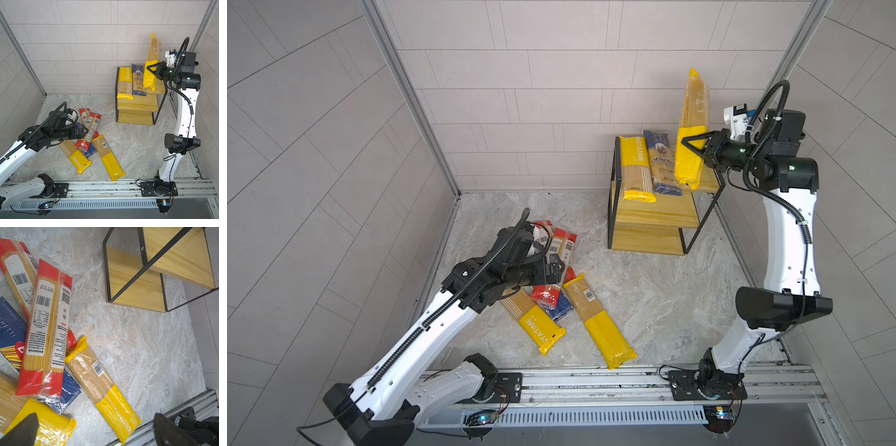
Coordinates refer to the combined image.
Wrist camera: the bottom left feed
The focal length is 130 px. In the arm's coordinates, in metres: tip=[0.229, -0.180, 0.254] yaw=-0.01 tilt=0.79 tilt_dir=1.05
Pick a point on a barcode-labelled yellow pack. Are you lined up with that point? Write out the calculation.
Barcode-labelled yellow pack: pixel (103, 389)
Going straight down, the gripper lands at: (55, 387)
Error right in the picture ≈ 0.129 m
Error up in the picture ≈ -0.013 m
Picture right, in the arm's axes = (cos(yaw), sin(yaw)) = (cos(-0.01), sin(-0.01)) = (1.000, -0.010)
Picture up, in the arm's axes = (-sin(yaw), cos(yaw)) = (0.010, 1.000)
Move = error right × picture right + error up × picture up = 0.129 × (1.000, -0.010) + (-0.013) × (0.010, 1.000) = (0.129, -0.014) m
New position = tip + move = (0.229, -0.180) + (0.129, -0.014) = (0.358, -0.194) m
Distance to move = √(0.129² + (-0.014)²) = 0.130 m
Lined up (within 0.02 m)? 0.130 ≥ 0.02, so no
